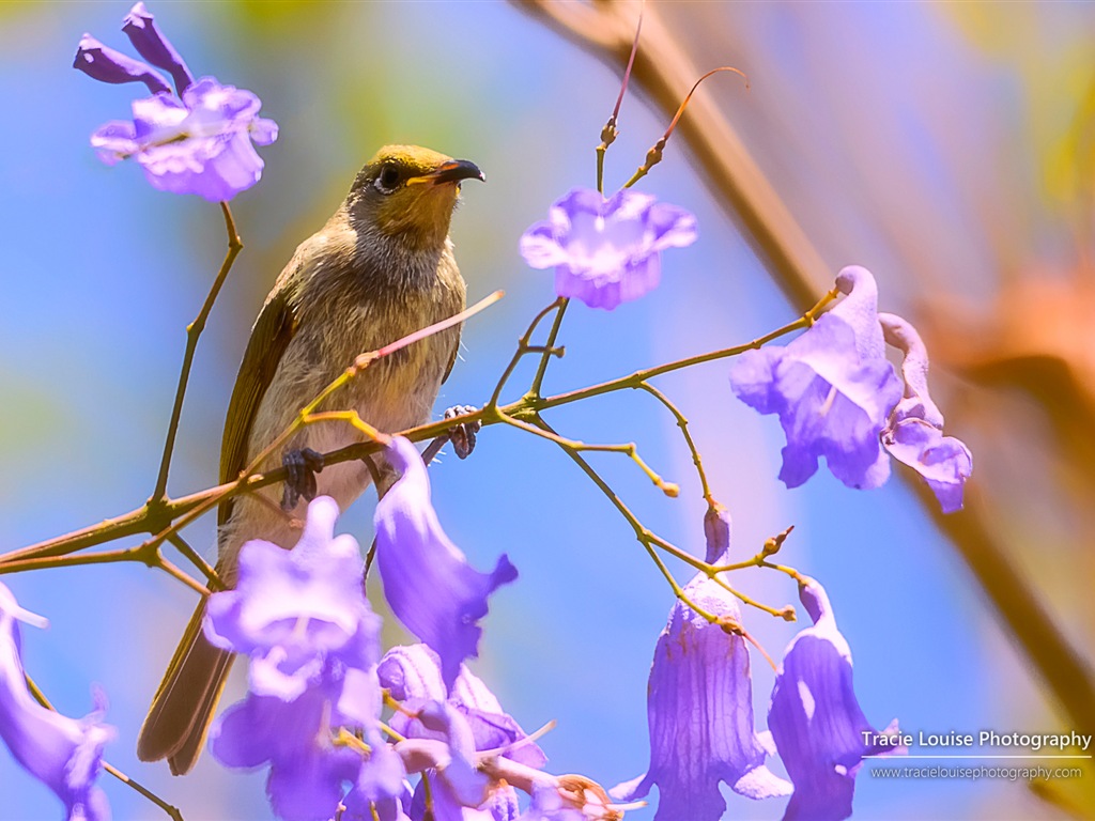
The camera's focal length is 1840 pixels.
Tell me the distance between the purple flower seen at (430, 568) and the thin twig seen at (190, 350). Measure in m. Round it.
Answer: 0.09
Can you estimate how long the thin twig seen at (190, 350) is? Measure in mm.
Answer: 66
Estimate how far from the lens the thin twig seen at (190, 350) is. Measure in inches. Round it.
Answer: 16
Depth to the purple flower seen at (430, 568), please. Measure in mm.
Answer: 354
